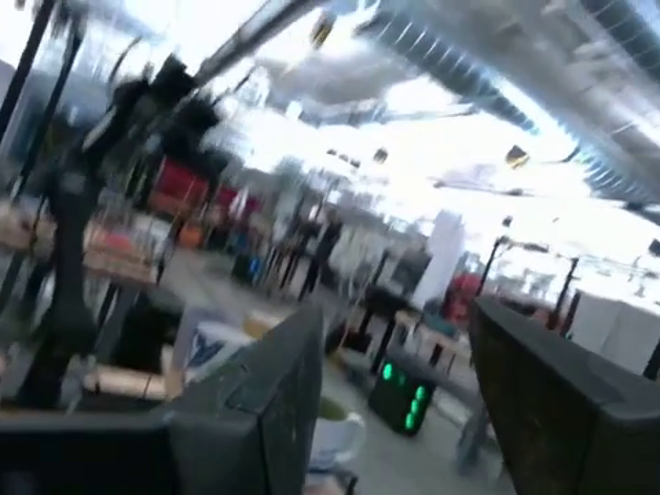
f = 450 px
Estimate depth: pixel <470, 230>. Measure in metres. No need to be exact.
About 4.8 meters.

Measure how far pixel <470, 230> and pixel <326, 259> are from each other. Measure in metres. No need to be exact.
About 1.6 meters.

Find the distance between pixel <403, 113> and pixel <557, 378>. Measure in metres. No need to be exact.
About 5.2 meters.

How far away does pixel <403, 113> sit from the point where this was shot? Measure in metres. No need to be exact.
About 5.0 meters.

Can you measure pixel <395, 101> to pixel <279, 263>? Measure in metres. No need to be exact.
About 2.2 meters.

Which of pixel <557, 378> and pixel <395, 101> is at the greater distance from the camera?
Pixel <395, 101>.

